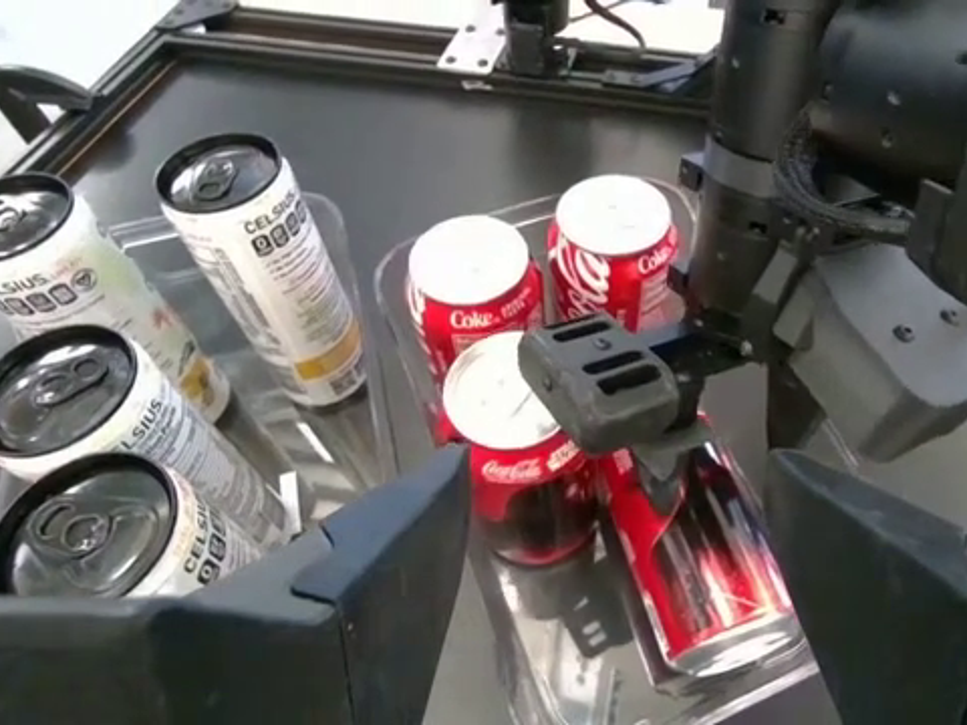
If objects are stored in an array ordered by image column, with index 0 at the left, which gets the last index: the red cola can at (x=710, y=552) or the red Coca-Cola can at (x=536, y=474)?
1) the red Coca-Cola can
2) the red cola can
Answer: 2
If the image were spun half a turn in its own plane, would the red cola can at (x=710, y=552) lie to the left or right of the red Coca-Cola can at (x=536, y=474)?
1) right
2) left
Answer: 2
